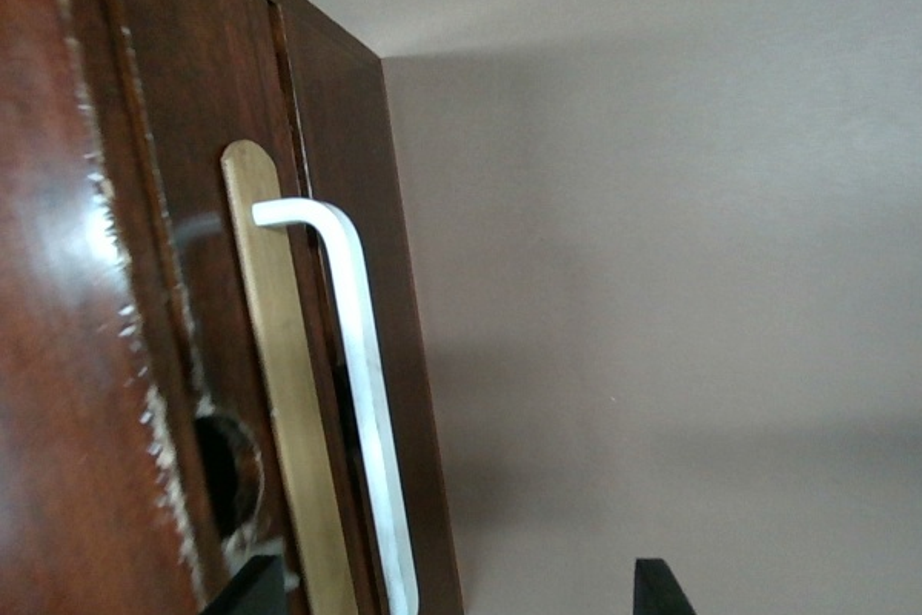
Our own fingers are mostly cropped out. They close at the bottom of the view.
Relative to the jaws, the side-to-side position of the handle at (369, 422) is 34 mm left.
In tool coordinates, the vertical delta from the gripper's pointing axis to the handle at (369, 422) is 39 mm up.
